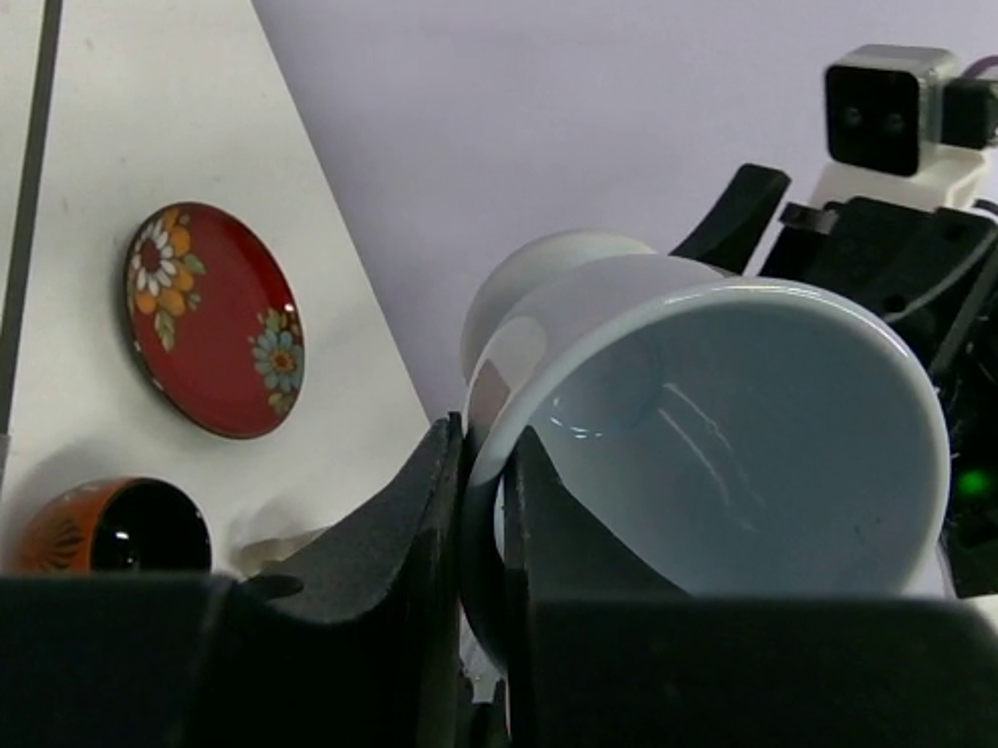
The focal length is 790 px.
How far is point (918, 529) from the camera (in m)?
0.15
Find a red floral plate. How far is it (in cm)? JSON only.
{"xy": [214, 327], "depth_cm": 52.5}
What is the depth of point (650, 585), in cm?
7.8
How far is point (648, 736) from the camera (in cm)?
3.0
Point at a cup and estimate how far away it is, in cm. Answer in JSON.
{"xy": [126, 523], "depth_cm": 37.6}
